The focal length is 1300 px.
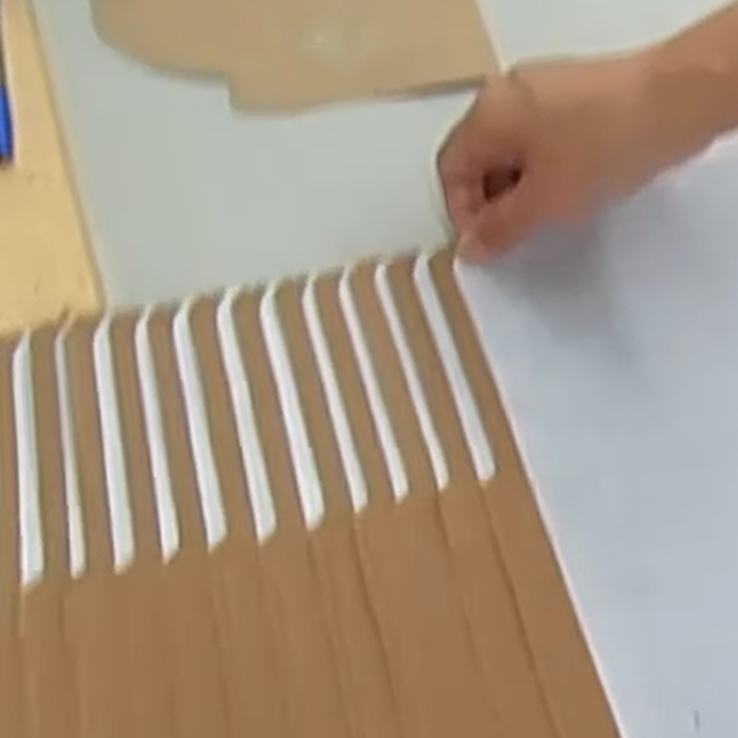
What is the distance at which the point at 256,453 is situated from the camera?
0.472 metres

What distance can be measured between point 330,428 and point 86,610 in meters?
0.105

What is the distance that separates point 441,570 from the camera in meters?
0.444

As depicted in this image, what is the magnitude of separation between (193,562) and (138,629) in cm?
3.0

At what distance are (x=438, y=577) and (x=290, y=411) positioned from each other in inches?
3.32

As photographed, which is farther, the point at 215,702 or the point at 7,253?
the point at 7,253

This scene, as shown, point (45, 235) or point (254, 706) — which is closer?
point (254, 706)

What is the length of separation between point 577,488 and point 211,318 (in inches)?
6.20

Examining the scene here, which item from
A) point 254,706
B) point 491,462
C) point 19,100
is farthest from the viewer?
point 19,100

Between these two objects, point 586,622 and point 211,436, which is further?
point 211,436

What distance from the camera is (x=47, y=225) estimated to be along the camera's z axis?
559 millimetres

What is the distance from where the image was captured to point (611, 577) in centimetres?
43.7

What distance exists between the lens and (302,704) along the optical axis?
41.7 cm

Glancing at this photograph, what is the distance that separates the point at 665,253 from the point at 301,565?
19.3cm

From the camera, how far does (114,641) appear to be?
1.417ft

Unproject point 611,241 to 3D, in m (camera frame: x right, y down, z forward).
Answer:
(0.097, -0.051, 0.518)

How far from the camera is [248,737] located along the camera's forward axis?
409 millimetres

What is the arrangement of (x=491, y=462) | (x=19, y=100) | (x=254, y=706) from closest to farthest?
(x=254, y=706) < (x=491, y=462) < (x=19, y=100)

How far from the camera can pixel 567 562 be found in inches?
17.41

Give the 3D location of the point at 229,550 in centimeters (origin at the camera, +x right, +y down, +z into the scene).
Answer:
(-4.8, 6.2, 45.1)

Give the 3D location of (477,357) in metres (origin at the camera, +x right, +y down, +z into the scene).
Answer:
(0.042, -0.004, 0.496)

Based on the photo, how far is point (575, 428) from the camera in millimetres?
473
